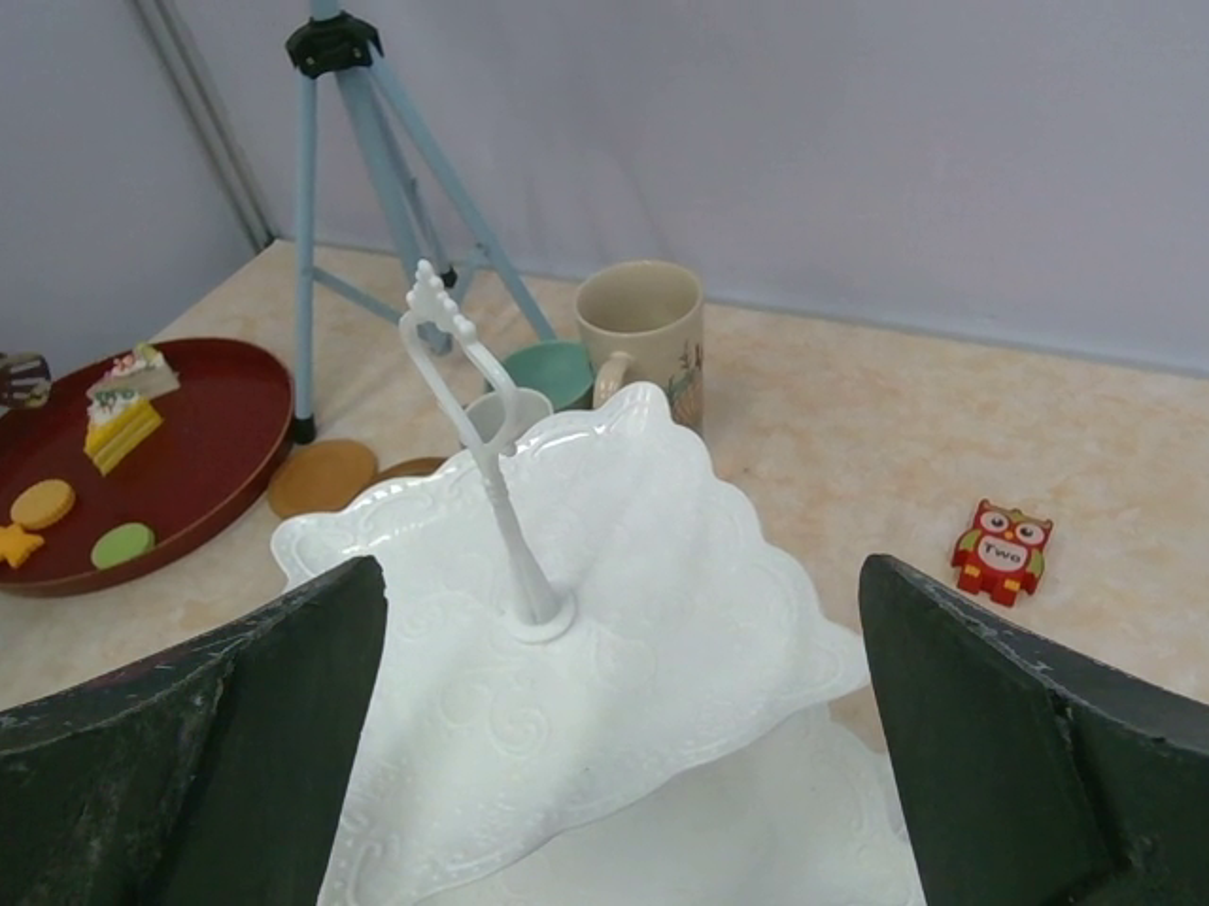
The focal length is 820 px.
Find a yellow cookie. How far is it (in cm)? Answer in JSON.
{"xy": [44, 504], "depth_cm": 66.7}
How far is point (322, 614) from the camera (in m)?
0.114
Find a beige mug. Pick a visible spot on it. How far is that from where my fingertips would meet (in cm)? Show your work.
Where the fingertips would meet: at (621, 571), depth ≈ 14.9 cm
Beige mug: at (639, 301), depth ≈ 61.3 cm
Ahead = object depth - fingertip depth = 61.3 - 14.9 = 46.4 cm
Right of the fingertips ≈ 0.1 cm
Down from the fingertips ≈ -13.9 cm
Straight-line distance = √(ahead² + right² + down²) = √(46.4² + 0.1² + (-13.9)²) = 48.4 cm
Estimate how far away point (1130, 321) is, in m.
0.680
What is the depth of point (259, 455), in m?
0.702
